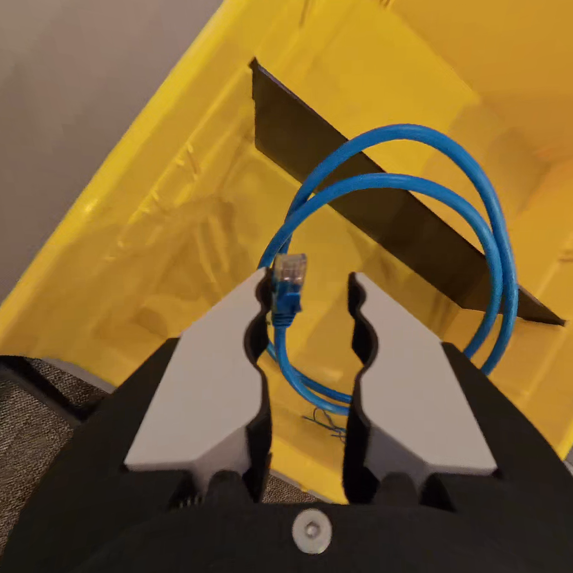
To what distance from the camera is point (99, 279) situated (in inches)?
5.49

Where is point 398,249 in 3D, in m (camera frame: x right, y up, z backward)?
(0.075, 0.024, -0.215)

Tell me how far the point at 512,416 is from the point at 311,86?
22.0 cm

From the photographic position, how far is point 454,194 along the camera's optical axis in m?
0.121

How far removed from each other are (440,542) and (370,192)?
0.503 feet

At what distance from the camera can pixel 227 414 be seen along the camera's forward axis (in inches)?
2.81

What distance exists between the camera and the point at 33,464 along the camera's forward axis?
0.843 meters

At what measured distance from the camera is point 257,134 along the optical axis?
19.1 cm

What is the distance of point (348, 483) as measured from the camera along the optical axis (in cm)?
16.2

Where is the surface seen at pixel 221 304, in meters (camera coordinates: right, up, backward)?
(-0.021, -0.006, -0.110)

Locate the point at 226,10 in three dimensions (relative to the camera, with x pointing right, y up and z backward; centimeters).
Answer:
(-1.9, 8.9, -11.4)

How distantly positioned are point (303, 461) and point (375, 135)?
0.155 metres

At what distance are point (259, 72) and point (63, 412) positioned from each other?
0.852 meters

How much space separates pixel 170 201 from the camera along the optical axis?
155 millimetres

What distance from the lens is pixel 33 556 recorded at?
51mm

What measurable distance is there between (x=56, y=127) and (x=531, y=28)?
27.6cm

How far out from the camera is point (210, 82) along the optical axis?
4.94 inches

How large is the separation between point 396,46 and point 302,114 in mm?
138
